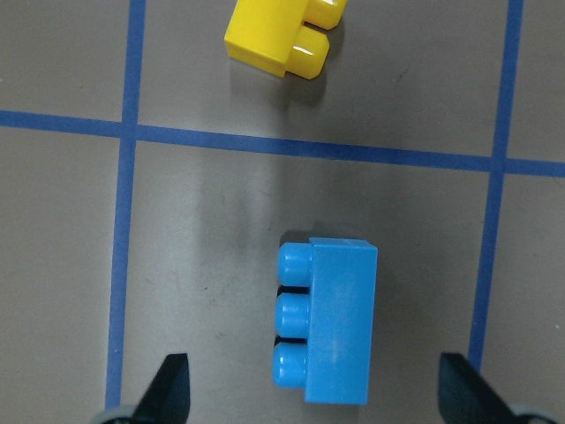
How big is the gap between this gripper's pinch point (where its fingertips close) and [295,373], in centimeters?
7.8

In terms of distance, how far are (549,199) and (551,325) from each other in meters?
0.084

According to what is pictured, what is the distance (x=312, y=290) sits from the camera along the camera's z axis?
0.226 m

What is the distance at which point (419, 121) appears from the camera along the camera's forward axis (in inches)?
9.95

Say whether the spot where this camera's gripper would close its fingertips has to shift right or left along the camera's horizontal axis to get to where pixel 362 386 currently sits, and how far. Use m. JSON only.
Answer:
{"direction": "right", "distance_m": 0.030}

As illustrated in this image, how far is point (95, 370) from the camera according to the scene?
259 millimetres

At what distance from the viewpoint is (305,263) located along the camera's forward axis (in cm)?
22.6

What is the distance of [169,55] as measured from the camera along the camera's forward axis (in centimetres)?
24.4

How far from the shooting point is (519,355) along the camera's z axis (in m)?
0.269

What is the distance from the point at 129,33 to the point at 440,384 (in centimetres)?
24.4

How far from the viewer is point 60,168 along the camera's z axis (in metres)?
0.247

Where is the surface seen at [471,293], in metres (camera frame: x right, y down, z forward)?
(0.120, 0.053, 0.264)

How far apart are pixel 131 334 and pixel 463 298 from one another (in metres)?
0.213

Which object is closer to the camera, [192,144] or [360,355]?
[360,355]

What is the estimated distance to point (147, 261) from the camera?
254mm

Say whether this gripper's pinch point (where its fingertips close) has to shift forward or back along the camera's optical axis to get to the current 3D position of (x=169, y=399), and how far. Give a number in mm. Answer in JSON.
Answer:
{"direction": "back", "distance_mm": 40}

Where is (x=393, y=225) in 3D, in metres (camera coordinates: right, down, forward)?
(0.067, 0.009, 0.258)

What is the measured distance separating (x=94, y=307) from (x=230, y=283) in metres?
0.086

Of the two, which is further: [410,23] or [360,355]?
[410,23]

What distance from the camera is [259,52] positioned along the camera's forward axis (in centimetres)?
22.0

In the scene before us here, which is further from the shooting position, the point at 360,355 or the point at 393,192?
the point at 393,192

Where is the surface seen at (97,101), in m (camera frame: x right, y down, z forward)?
(-0.113, -0.066, 0.245)

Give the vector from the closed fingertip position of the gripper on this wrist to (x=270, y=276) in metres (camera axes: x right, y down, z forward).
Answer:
(-0.022, -0.017, 0.098)

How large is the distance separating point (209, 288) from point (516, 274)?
0.198 metres

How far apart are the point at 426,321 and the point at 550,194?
113 millimetres
